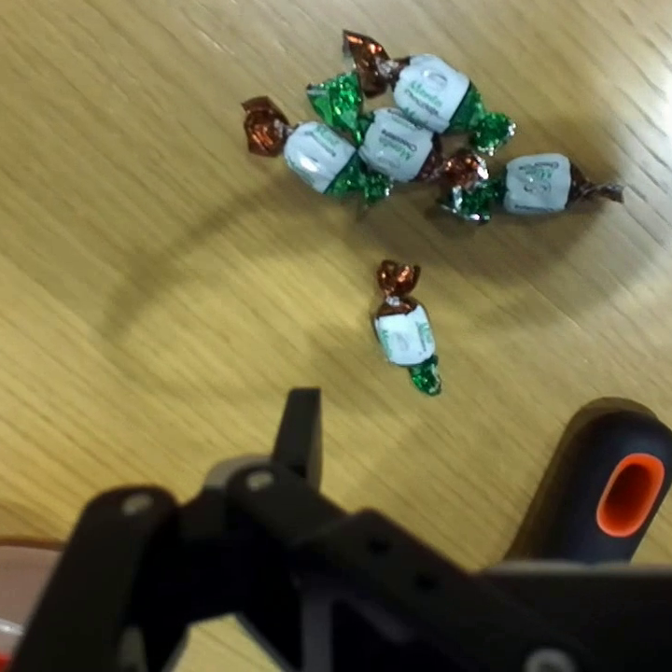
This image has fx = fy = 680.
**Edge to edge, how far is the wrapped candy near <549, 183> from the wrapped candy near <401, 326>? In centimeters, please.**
~2.7cm

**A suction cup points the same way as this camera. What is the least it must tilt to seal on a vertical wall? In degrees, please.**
~65 degrees

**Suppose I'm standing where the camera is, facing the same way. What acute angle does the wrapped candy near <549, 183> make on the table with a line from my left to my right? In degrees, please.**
~11 degrees

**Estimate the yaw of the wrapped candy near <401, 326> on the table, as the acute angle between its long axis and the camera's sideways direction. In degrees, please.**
~74 degrees

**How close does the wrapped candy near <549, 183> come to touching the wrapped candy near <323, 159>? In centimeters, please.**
~2.0cm

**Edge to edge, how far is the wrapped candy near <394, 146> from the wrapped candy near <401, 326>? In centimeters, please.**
~3.3cm

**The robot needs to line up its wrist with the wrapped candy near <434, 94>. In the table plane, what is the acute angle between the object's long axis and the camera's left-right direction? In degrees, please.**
~24 degrees

